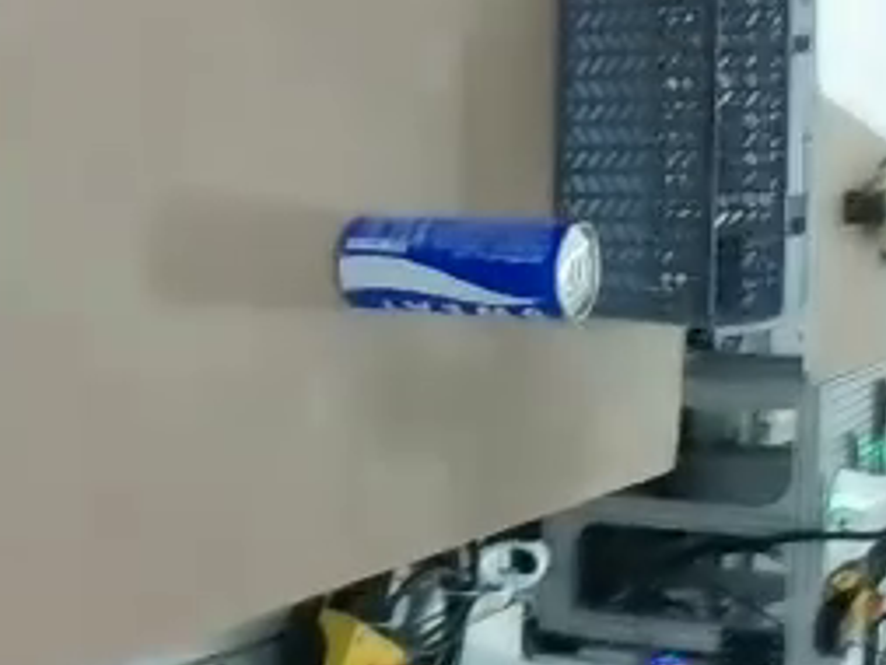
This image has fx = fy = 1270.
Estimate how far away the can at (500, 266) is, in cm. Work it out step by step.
True size ≈ 13.9 cm
Edge pixels: (337, 258), (595, 271)
Size in the image = sqrt((595 - 337)^2 + (271 - 258)^2) = 258 px
Distance from the camera = focal length * true size / size in the image = 1270 * 13.9 / 258 = 68.4 cm
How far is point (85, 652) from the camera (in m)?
0.507
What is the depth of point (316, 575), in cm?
66.9
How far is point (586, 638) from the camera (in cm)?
293.7
